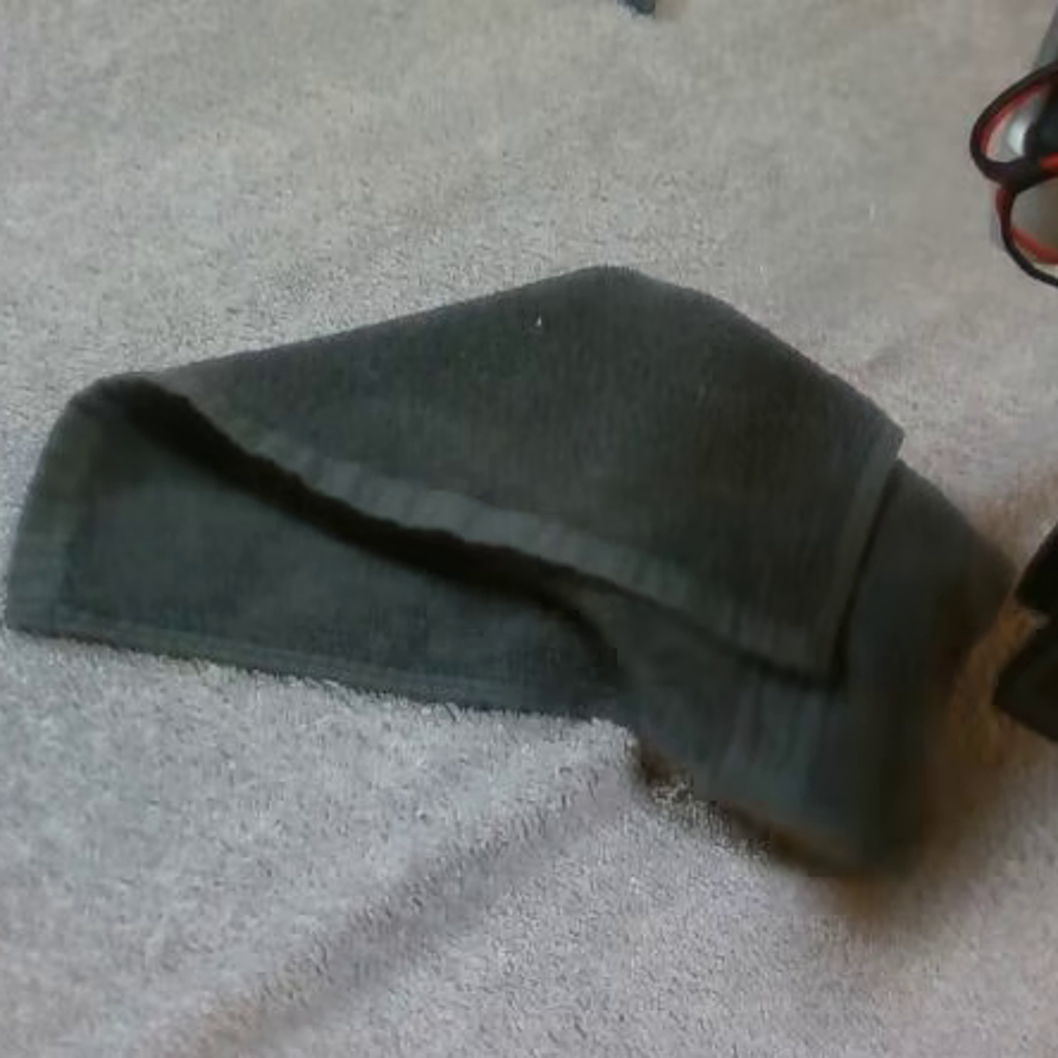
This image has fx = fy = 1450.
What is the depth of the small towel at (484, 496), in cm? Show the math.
Real span ≈ 25.8 cm
Endpoints: (98, 384), (972, 638)
Apparent span = √((972 - 98)² + (638 - 384)²) = 910 px
Distance = focal length × real span / apparent span = 1450 × 25.8 / 910 = 41.1 cm
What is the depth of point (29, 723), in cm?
35.8
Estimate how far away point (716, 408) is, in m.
0.423
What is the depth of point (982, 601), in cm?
43.5
